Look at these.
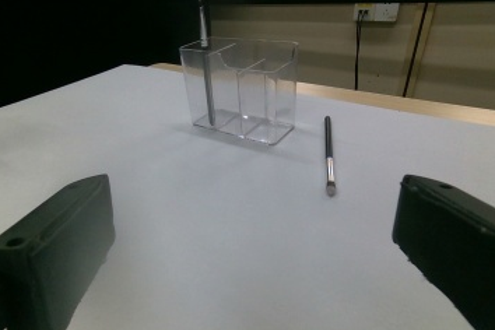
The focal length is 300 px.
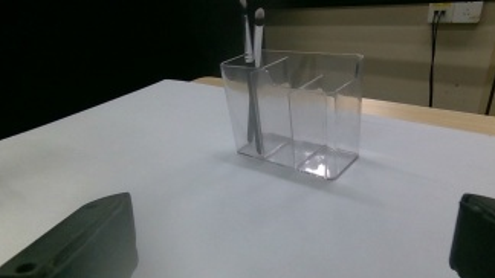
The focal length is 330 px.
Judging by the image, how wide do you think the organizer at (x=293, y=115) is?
0.130 meters
